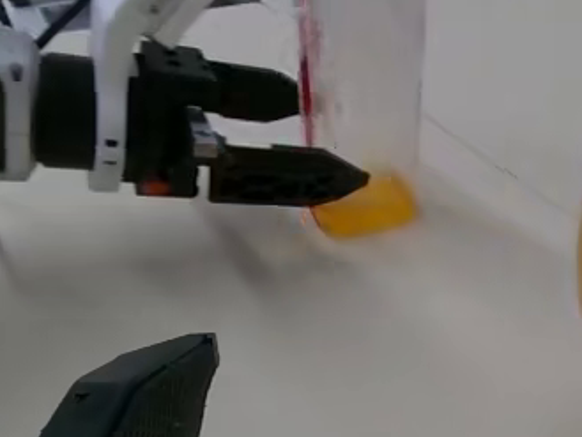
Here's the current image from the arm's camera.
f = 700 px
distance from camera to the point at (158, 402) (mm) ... 81
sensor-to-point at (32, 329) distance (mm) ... 322
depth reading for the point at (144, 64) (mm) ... 312
